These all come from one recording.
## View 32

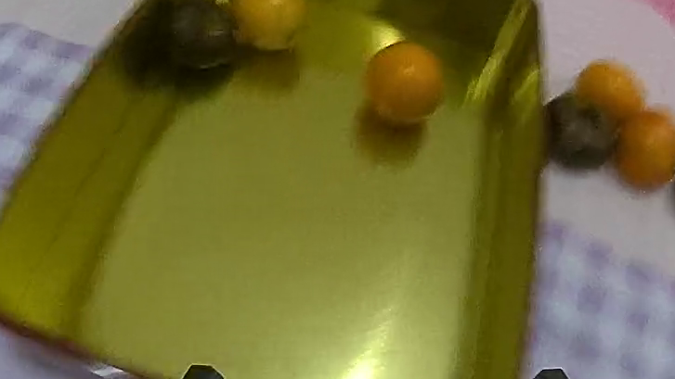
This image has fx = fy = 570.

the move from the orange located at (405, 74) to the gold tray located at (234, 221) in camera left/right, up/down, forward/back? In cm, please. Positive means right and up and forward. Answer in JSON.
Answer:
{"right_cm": -7.0, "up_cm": -6.4, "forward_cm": -1.7}
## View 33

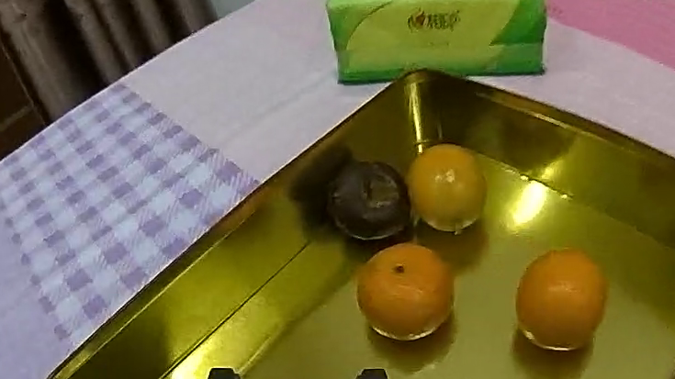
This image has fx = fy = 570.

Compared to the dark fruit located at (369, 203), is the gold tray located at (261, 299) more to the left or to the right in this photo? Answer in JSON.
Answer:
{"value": "left"}
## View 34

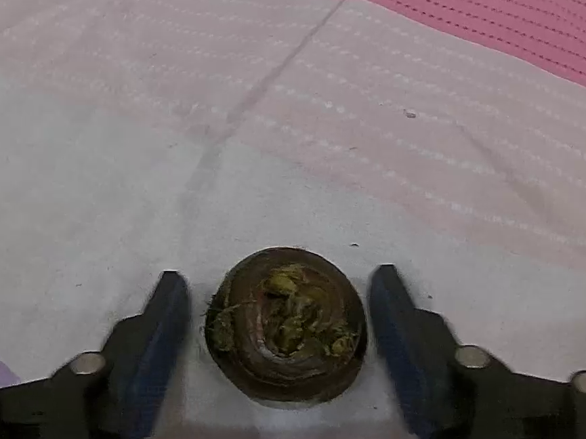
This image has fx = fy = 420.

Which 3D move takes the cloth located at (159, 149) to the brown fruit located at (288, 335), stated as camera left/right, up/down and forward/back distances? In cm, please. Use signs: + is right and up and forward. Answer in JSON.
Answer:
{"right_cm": 5.1, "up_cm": -5.1, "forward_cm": -6.7}
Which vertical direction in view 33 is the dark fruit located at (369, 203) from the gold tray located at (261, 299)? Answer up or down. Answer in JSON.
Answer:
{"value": "up"}
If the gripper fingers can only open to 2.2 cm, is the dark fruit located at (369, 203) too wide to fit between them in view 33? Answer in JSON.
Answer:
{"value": true}
